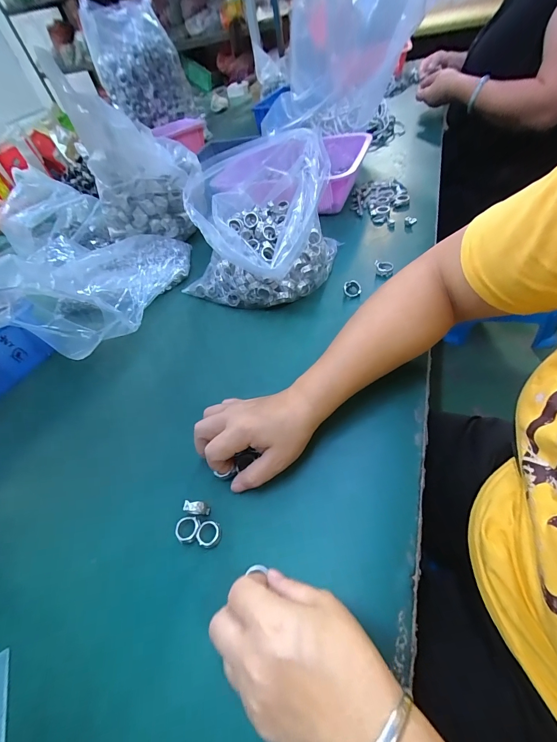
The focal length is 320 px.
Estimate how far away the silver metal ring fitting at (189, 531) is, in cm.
29.2
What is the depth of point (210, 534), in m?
0.284
